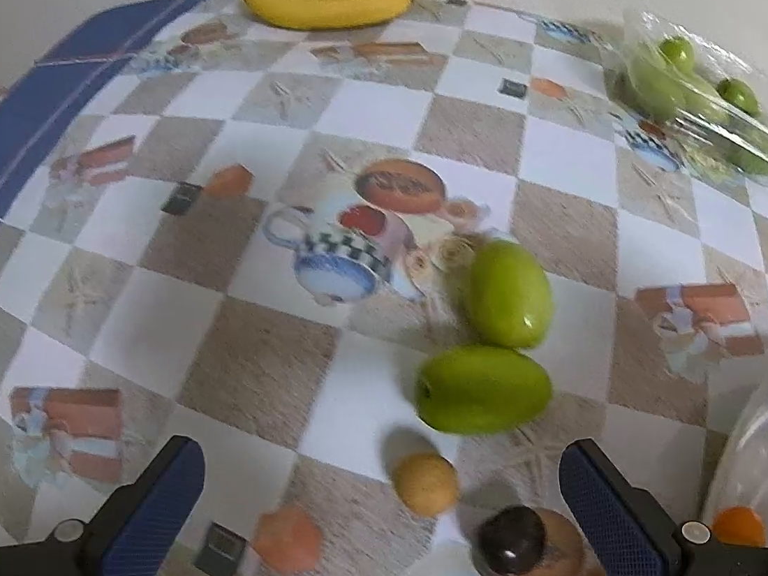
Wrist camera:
| true width of the small yellow fruit at 426,485 (centimetres) | 2.4 |
| the dark round fruit at 512,538 camera distance (centimetres) | 14.3 |
| the small yellow fruit at 426,485 distance to camera (centimetres) | 15.4 |
